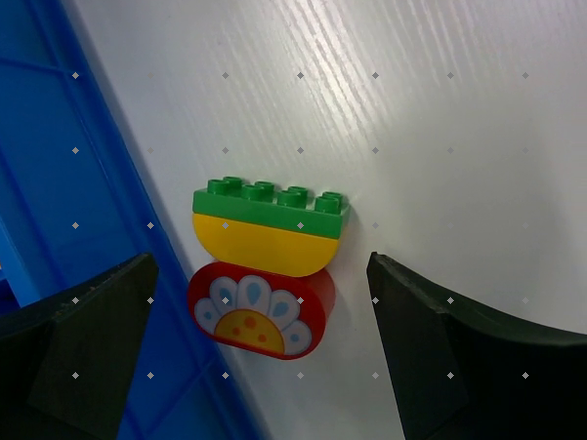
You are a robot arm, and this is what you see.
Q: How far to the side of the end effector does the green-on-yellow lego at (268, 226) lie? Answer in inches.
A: 0.1 in right
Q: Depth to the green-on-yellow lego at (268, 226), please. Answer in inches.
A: 6.2 in
